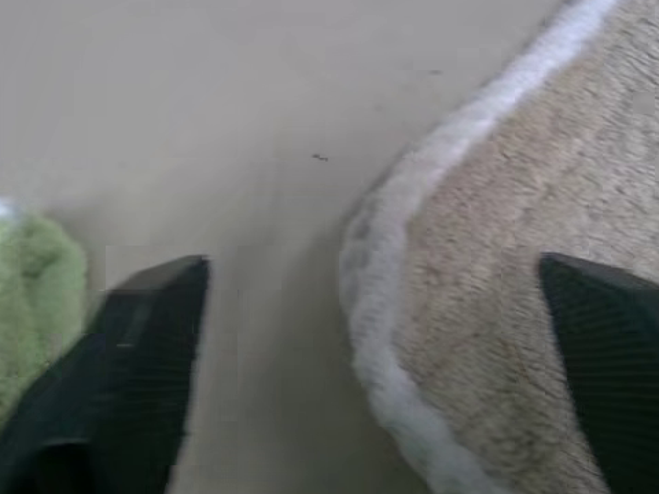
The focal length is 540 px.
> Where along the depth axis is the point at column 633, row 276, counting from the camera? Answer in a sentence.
The camera is separated from the point at column 633, row 276 by 8.5 centimetres.
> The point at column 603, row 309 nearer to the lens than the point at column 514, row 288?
Yes.
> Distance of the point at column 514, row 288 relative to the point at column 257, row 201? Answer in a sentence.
The distance of the point at column 257, row 201 from the point at column 514, row 288 is about 7.6 centimetres.
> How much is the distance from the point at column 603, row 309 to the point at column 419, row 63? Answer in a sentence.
The straight-line distance between the point at column 603, row 309 and the point at column 419, row 63 is 10.4 centimetres.
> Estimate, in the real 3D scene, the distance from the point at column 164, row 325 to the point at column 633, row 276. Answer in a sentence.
A string stretched from the point at column 164, row 325 to the point at column 633, row 276 would measure 7.2 centimetres.
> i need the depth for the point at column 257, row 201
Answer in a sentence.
The point at column 257, row 201 lies at roughly 15.8 centimetres from the camera.
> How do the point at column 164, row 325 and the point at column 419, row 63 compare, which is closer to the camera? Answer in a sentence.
Measured from the camera, the closer of the point at column 164, row 325 and the point at column 419, row 63 is the point at column 164, row 325.
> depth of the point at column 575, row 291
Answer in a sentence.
The depth of the point at column 575, row 291 is 9.1 centimetres.
